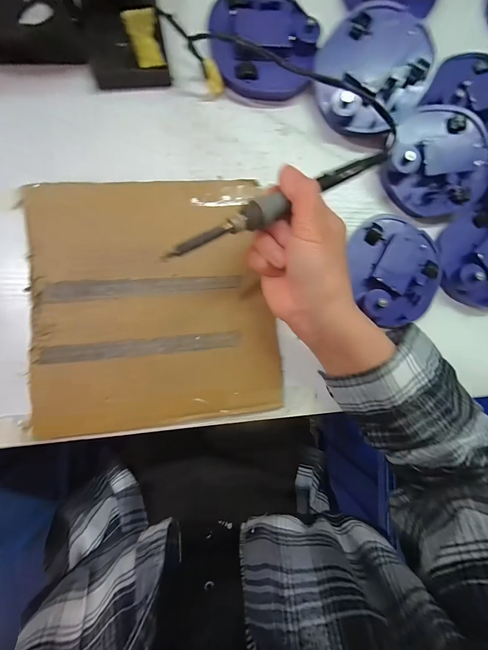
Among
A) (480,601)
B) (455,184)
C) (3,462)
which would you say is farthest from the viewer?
(3,462)

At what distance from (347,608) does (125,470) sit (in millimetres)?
298

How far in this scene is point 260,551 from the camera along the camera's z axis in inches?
8.61

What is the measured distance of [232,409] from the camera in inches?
10.64

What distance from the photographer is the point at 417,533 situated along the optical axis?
0.242 m

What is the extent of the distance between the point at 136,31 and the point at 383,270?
12.92 inches

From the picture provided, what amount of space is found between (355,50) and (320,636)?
47.5cm

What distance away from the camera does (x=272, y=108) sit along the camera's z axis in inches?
11.66

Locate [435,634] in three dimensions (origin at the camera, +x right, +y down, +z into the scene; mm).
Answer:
(116, 187, 170)

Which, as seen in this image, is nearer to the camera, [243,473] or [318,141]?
[318,141]

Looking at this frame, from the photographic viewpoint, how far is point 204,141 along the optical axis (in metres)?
0.285

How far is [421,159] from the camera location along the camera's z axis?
0.907 feet

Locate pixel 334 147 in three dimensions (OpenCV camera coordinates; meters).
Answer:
(0.096, -0.188, 0.297)

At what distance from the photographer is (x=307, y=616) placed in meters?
0.179

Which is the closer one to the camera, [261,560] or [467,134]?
[261,560]

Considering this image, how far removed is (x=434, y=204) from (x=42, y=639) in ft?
1.531

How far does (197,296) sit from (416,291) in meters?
0.221

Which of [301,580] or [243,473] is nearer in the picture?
[301,580]

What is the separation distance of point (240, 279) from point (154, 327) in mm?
92

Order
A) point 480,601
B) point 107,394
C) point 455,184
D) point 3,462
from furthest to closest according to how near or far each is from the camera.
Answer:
point 3,462 > point 455,184 > point 107,394 > point 480,601

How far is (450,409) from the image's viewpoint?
0.224m

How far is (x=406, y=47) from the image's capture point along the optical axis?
0.267 meters

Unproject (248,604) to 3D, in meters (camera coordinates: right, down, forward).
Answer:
(0.003, 0.181, 0.184)
